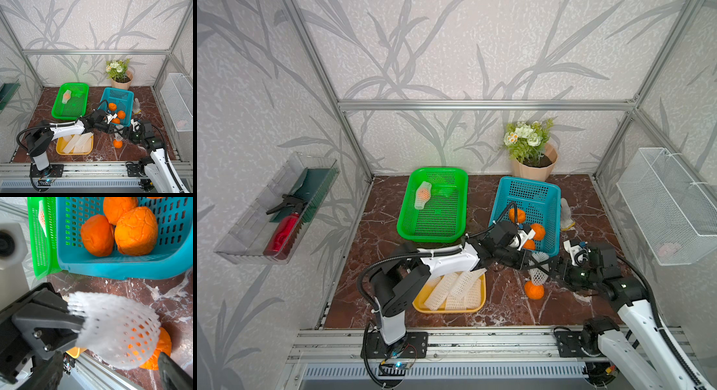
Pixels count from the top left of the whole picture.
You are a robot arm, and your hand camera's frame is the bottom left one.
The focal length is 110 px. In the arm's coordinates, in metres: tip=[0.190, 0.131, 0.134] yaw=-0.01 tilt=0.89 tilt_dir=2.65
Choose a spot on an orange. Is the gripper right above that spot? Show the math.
Orange: at (163, 347)
Spot straight below the gripper: (166, 321)
Gap right in the picture ≈ 0.009 m (measured parallel to the ground, though from here the point appears left of the landing spot)
Gap up in the picture ≈ -0.025 m
Picture right, in the arm's axes = (cos(yaw), sin(yaw)) = (cos(-0.01), sin(-0.01)) = (1.000, -0.010)
Picture up, in the arm's axes = (-sin(yaw), cos(yaw)) = (0.010, 1.000)
Move = gap right * picture right + gap up * picture up = 0.009 * (1.000, -0.010) + (-0.025) * (0.010, 1.000) = (0.009, -0.025) m
New position = tip + move = (0.190, 0.131) + (0.009, -0.025) = (0.199, 0.106) m
Distance to move = sqrt(0.009^2 + (-0.025)^2) = 0.027 m
Lined up (within 0.02 m)? 0.027 >= 0.02, so no
